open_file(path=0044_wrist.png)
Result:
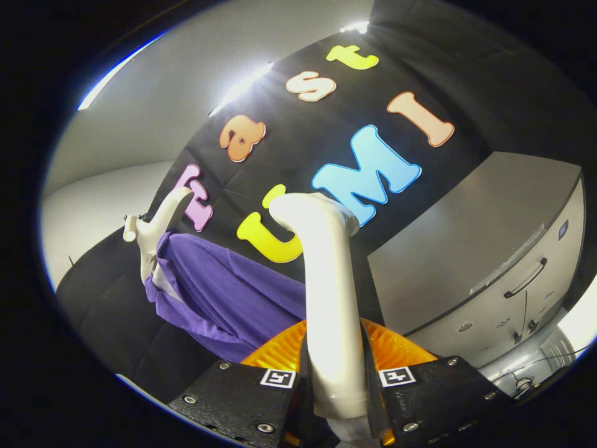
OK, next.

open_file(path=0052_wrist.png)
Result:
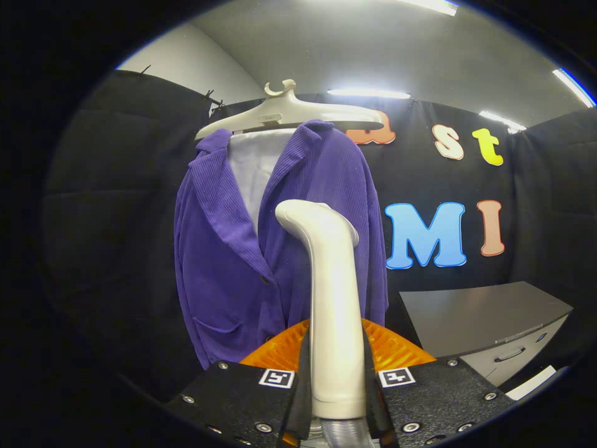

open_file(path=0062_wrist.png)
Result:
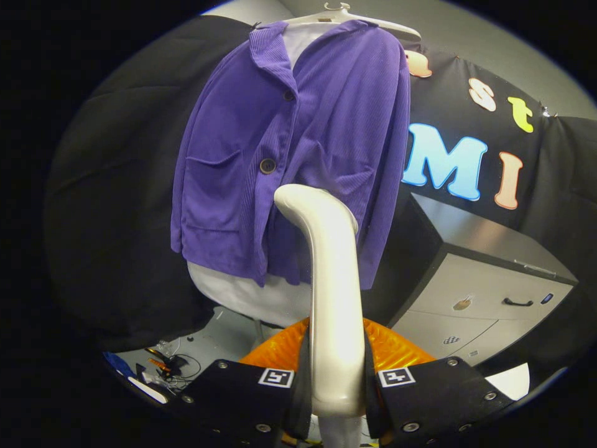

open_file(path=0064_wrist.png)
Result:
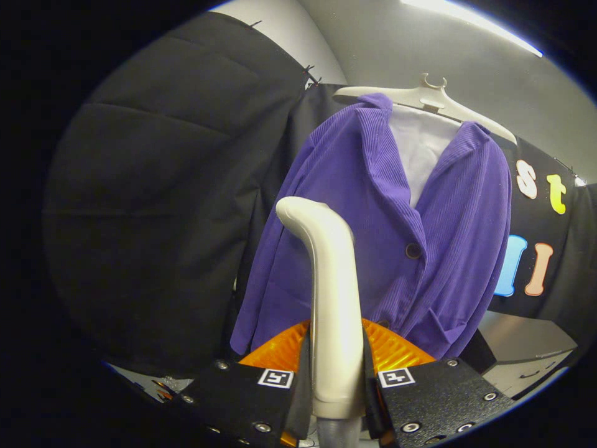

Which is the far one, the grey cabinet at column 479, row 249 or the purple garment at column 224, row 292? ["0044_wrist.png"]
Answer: purple garment
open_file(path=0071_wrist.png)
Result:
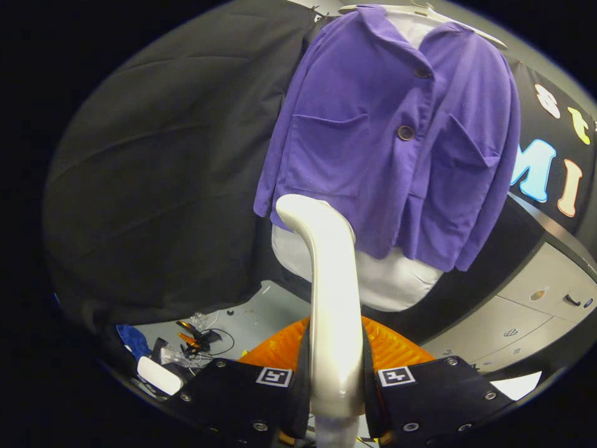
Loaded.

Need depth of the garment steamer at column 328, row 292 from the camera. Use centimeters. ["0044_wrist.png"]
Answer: 11.6
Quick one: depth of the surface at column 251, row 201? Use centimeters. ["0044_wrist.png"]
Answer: 89.1
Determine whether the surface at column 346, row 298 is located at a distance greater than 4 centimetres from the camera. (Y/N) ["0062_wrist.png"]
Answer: Y.
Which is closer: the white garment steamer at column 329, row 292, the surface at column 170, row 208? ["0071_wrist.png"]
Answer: white garment steamer at column 329, row 292
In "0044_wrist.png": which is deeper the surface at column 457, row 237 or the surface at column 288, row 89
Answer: surface at column 288, row 89
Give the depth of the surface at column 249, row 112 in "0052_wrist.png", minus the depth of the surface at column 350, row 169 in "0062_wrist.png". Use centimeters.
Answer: 10.1
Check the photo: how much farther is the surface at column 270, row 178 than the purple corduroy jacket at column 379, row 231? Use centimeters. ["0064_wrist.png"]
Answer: 64.7
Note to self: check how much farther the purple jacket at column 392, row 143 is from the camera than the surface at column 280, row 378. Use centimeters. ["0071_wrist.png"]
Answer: 14.6
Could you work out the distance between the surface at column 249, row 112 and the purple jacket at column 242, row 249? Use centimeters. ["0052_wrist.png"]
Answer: 31.7
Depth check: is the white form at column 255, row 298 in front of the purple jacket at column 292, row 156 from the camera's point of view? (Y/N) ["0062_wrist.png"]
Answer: N.
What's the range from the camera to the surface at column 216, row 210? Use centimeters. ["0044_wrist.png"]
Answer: 94.8
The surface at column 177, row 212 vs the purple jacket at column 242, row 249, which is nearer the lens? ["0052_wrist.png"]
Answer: purple jacket at column 242, row 249
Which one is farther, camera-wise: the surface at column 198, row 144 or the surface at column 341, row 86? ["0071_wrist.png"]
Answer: surface at column 198, row 144
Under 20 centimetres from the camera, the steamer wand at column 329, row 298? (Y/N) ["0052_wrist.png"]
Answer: Y.
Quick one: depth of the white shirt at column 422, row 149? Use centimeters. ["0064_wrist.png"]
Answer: 24.8
